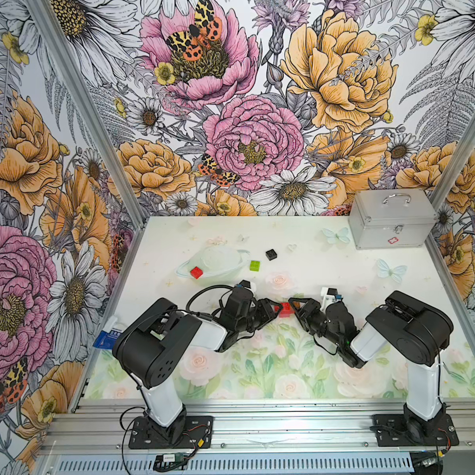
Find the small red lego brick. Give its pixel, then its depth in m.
(196, 272), 1.066 m
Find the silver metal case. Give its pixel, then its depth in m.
(391, 218), 1.053 m
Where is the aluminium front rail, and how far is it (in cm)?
(240, 426), 113.8 cm
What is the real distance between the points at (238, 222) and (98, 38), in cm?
71.1
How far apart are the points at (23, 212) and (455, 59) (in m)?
1.161
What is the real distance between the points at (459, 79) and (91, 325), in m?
1.329
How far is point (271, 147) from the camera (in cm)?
102.8
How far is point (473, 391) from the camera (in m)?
0.818
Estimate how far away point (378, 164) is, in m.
1.080
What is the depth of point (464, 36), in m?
0.790
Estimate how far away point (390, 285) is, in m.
1.041
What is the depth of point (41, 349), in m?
0.738
